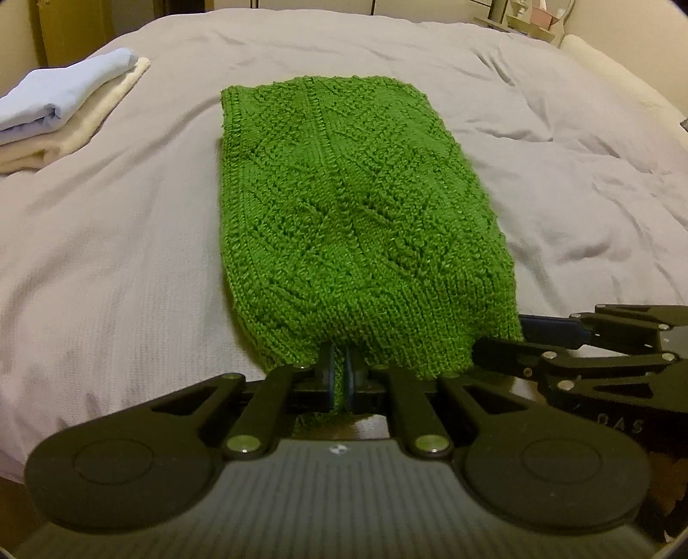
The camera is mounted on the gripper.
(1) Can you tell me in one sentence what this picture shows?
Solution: A black gripper is reaching toward a green knitted item laid on a pale bed cover, with some folded cloths stacked off to the left.
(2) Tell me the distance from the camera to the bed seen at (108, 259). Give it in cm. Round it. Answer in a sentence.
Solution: The bed seen at (108, 259) is at a depth of 18 cm.
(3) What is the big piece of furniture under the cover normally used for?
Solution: It is normally used for sleeping or resting on.
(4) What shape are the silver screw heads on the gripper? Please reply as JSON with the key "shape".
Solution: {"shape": "round"}
